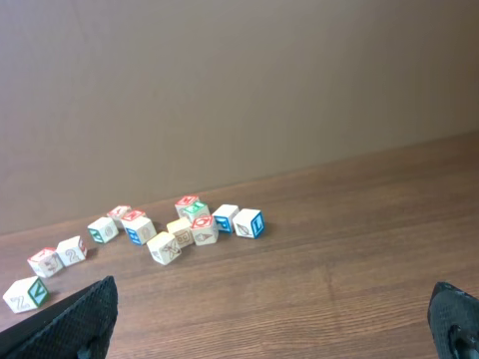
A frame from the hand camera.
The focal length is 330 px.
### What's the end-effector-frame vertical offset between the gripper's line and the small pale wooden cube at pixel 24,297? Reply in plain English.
That's 0.229 m down, gripper frame.

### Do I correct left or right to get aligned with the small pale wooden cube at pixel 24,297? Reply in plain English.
The small pale wooden cube at pixel 24,297? left.

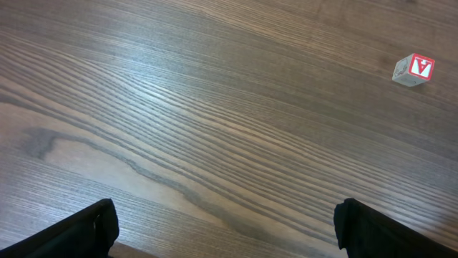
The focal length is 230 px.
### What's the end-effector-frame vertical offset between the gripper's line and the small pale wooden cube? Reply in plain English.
That's 0.005 m up, gripper frame.

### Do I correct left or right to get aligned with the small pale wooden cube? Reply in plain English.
The small pale wooden cube? right.

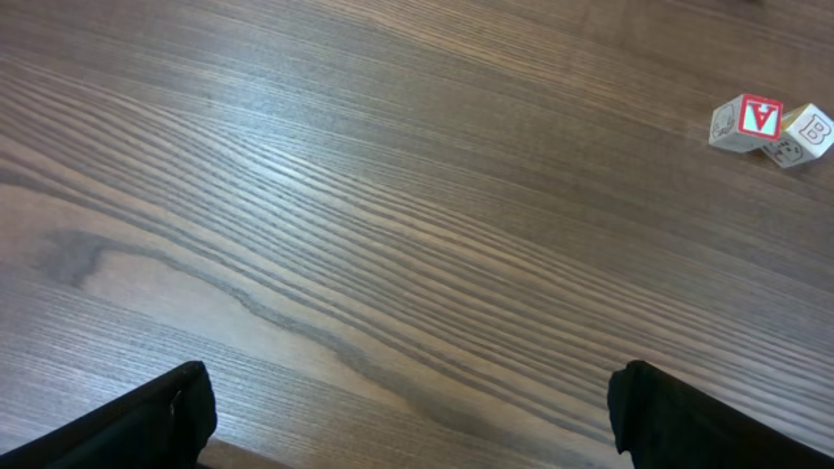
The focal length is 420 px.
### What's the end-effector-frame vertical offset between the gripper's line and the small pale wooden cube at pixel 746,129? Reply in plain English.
That's 0.009 m up, gripper frame.

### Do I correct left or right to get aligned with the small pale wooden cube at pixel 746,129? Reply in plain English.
The small pale wooden cube at pixel 746,129? right.

